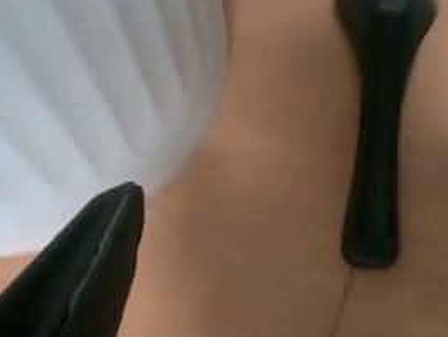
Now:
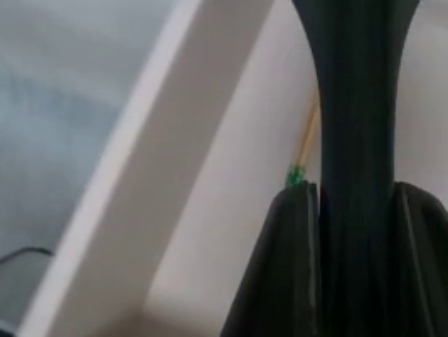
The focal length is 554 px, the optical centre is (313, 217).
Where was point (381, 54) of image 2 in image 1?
moved
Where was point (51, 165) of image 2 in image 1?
out of view
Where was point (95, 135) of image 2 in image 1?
out of view
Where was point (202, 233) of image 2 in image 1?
out of view
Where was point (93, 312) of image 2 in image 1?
out of view
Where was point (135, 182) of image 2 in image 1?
out of view
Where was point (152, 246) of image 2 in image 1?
out of view
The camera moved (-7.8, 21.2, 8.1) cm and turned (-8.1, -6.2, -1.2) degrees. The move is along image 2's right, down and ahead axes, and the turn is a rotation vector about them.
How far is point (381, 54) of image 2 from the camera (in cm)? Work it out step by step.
Match in image 1: it moved, so can't triangulate
Depth ≈ 12.4 cm
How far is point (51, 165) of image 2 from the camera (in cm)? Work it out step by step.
Match in image 1: out of view, so can't triangulate
Depth ≈ 93.2 cm
